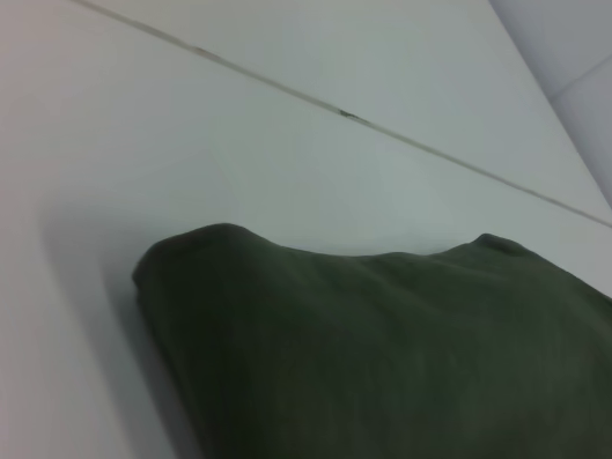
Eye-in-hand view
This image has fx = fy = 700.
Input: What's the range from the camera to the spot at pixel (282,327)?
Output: Estimated at 19.9 centimeters.
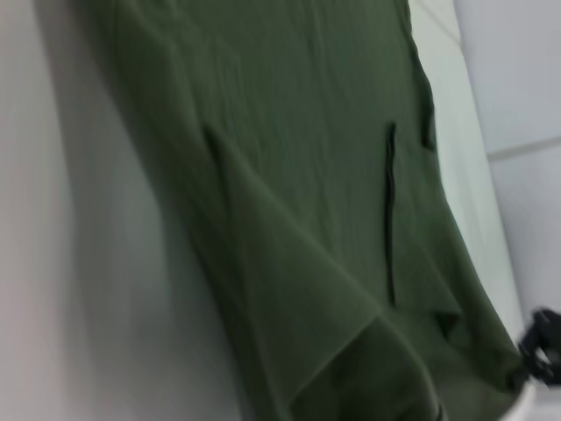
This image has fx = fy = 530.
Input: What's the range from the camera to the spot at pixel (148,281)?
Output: Estimated at 22.0 centimeters.
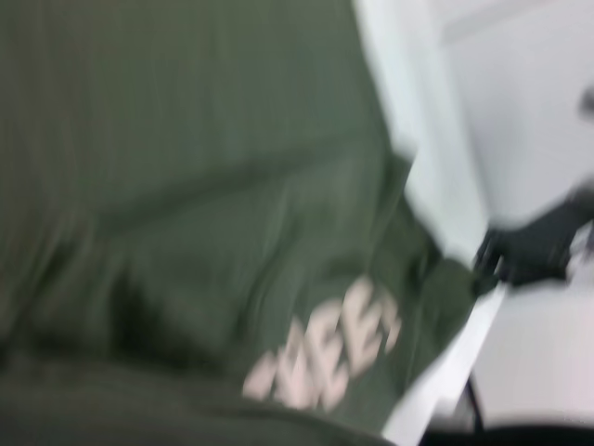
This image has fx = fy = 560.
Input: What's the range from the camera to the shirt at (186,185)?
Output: Estimated at 29.8 centimeters.
